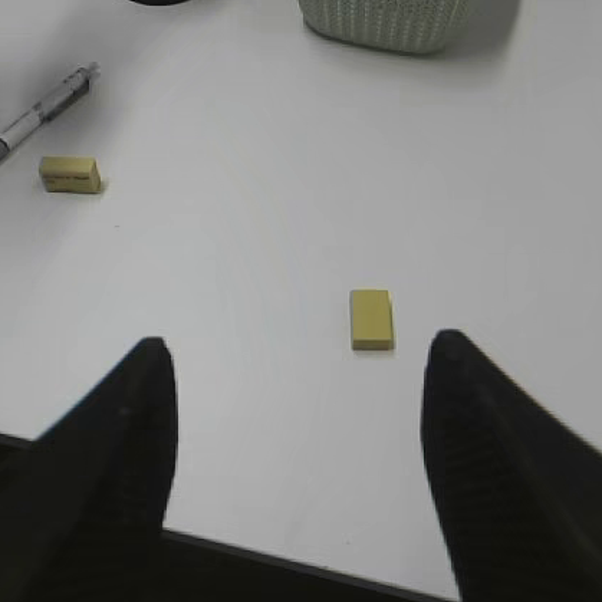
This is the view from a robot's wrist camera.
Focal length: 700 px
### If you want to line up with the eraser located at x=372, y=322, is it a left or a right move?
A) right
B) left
A

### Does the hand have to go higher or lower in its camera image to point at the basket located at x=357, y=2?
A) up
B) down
A

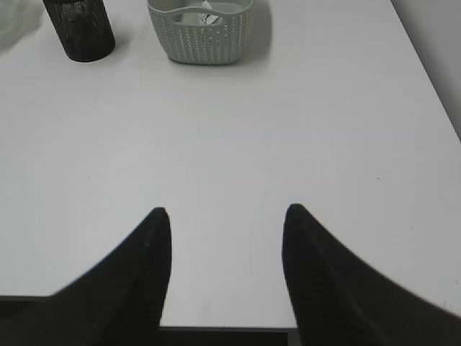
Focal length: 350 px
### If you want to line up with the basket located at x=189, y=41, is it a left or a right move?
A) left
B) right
A

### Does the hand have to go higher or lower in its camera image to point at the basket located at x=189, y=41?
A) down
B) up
B

